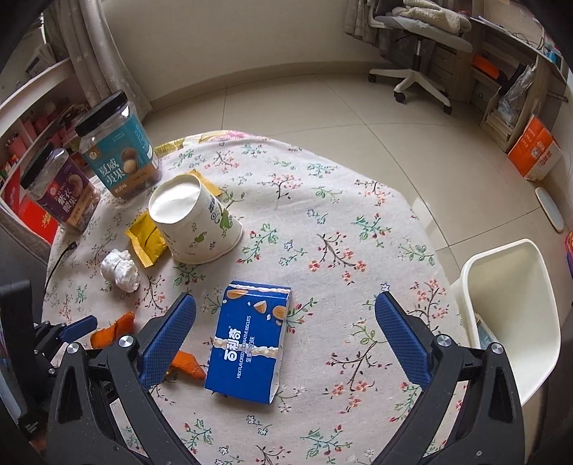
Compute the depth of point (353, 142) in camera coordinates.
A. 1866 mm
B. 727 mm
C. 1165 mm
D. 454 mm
B

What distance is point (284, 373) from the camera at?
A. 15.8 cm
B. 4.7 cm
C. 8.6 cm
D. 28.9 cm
A

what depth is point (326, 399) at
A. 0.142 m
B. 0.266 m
A

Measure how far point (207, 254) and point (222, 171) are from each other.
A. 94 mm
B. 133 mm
B

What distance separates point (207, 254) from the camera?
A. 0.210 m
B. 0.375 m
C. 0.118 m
A

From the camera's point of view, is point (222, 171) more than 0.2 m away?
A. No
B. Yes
B

